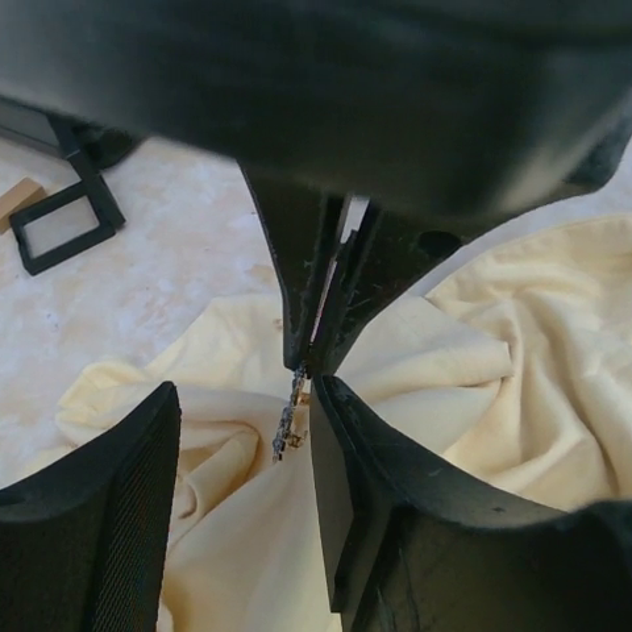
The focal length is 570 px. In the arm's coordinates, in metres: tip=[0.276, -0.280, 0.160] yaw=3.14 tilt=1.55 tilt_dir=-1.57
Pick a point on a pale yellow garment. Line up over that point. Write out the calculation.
Pale yellow garment: pixel (556, 374)
Going straight down, the gripper lands at: (329, 553)
Offset right in the image ≈ 0.119 m
Offset up in the image ≈ 0.071 m
Image right, in the arm's axes = (cos(yaw), sin(yaw)) = (cos(3.14), sin(3.14)) = (-1.000, 0.002)
Image up, in the arm's axes = (-sin(yaw), cos(yaw)) = (-0.002, -1.000)
Move = offset right * image right + offset up * image up = 0.119 * (-1.000, 0.002) + 0.071 * (-0.002, -1.000) = (-0.119, -0.071) m
New position = tip + move = (0.276, -0.280) + (-0.119, -0.071) = (0.157, -0.351) m
Length of the move = sqrt((-0.119)^2 + (-0.071)^2) = 0.139 m
Lined up to begin with (within 0.02 m)? 0.139 >= 0.02, so no
